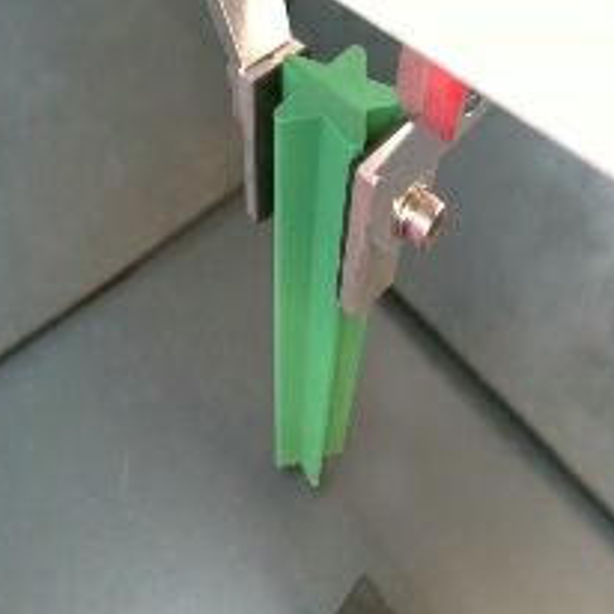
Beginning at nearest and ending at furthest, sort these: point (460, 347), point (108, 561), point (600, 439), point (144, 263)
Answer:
point (108, 561)
point (600, 439)
point (460, 347)
point (144, 263)

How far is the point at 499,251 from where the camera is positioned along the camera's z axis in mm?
270

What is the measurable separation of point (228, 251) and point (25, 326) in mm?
131

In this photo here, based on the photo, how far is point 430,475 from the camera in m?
0.253

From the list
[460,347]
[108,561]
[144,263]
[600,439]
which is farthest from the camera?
[144,263]

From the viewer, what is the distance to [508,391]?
0.262m

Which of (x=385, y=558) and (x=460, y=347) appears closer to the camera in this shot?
(x=385, y=558)

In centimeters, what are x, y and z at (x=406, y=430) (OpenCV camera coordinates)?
(5.6, 5.3, 26.5)

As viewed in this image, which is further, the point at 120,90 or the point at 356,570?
the point at 120,90

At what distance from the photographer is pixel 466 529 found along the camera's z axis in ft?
0.786

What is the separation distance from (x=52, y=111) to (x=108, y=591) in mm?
207

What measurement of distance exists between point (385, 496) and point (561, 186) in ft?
0.513

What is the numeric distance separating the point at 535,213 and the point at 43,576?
0.292 metres

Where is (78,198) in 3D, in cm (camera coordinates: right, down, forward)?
(-14.1, -5.0, 28.3)

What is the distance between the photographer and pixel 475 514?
244mm

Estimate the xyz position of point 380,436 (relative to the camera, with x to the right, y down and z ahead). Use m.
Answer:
(0.041, 0.055, 0.262)

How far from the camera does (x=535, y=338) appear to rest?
10.16 inches

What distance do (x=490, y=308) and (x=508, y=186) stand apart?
5.3 centimetres

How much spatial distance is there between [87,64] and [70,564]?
0.712 feet

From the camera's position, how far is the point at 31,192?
26.9 centimetres

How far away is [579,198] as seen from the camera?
0.253 m

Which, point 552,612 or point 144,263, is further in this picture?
point 144,263

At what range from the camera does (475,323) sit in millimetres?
273
